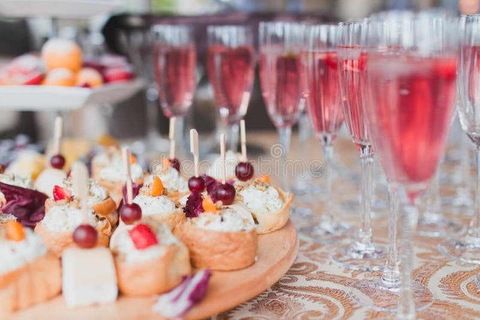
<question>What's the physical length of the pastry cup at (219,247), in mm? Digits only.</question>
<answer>51</answer>
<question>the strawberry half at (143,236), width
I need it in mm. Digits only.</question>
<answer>15</answer>
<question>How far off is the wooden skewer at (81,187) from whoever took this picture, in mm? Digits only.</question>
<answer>505</answer>
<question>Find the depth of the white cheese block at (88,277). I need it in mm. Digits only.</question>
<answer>487</answer>
